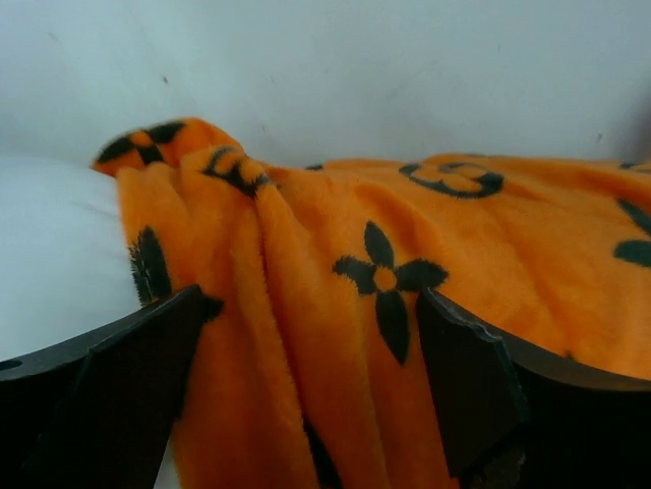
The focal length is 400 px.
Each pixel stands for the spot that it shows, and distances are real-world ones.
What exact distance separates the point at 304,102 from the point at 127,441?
1.049ft

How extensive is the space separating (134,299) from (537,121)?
35.5cm

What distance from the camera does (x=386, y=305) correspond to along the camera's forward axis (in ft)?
0.474

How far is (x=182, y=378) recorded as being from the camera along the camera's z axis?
4.95 inches

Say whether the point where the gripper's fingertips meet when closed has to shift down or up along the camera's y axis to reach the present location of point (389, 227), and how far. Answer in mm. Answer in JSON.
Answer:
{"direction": "up", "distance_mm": 26}

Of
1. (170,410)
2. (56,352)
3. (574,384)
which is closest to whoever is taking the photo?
(574,384)

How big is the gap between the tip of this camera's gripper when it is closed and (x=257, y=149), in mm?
237

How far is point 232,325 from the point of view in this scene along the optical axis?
0.456 ft

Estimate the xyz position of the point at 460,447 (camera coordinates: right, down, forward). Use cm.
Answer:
(3.4, 5.1, 10.2)

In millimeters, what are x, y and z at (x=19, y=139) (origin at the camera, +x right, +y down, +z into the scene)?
(-290, -105, 361)

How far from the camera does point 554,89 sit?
13.86 inches

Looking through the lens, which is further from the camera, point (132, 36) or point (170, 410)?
point (132, 36)

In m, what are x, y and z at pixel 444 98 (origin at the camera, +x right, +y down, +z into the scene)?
(0.103, -0.138, 0.353)

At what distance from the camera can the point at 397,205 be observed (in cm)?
16.8

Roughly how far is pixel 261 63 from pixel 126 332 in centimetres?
32.8

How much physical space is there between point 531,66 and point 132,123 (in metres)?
0.367

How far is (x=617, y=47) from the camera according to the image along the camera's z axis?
0.355 metres

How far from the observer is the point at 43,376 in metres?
0.063

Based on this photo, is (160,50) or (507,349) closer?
(507,349)

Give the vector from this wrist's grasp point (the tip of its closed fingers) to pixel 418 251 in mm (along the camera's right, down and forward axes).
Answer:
(42, -17, 8)

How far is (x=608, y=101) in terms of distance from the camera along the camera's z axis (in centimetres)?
35.0

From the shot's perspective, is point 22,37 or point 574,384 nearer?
point 574,384

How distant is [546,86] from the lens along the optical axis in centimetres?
35.2

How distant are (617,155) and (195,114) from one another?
37.9 cm

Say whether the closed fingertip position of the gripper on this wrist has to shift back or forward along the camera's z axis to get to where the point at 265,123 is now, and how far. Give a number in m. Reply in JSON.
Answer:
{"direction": "forward", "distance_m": 0.204}

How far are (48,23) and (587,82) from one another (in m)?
0.505

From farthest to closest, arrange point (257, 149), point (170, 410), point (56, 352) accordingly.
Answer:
point (257, 149) > point (170, 410) > point (56, 352)
